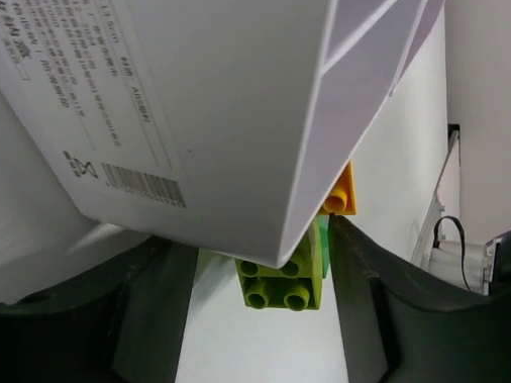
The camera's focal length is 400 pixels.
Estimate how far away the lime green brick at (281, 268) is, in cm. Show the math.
Real size ≈ 3.3 cm
Edges: (237, 273), (322, 264)
Apparent size = sqrt((322 - 237)^2 + (273 - 264)^2) = 85 px
Distance = focal length * real size / apparent size = 400 * 3.3 / 85 = 15.5 cm
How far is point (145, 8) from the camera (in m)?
0.064
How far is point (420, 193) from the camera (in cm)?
54.3
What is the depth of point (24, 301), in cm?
7.2
